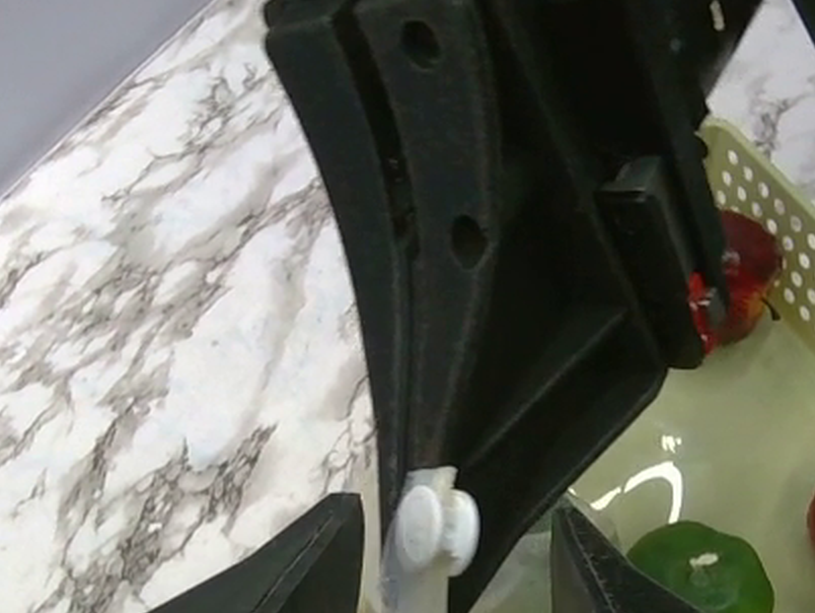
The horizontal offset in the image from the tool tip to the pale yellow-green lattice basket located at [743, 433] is 155 millimetres to the right.
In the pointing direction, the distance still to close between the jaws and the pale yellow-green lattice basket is 208 millimetres.
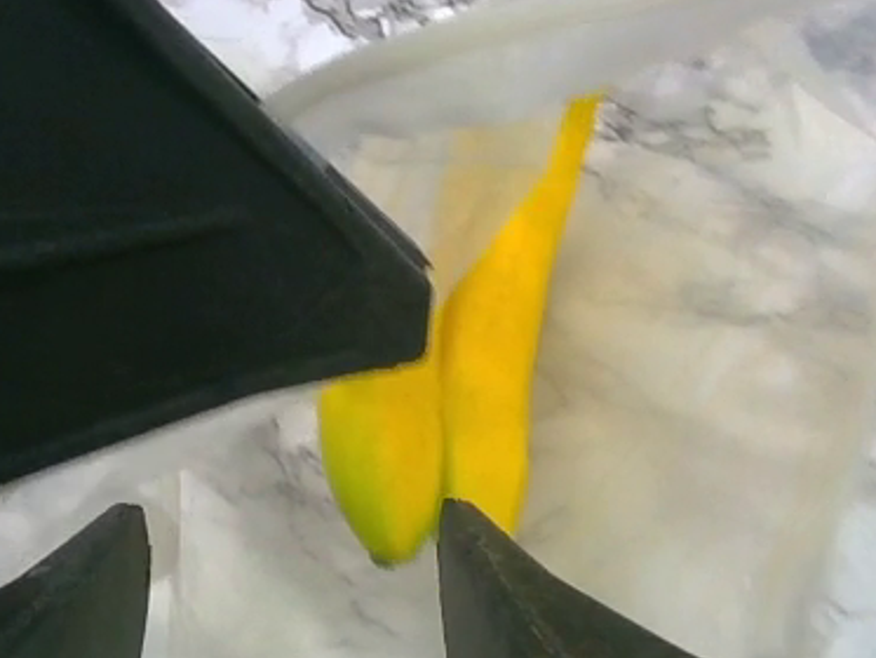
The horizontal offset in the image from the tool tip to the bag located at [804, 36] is 166 millimetres to the right.
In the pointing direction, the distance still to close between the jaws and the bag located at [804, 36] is 206 millimetres.
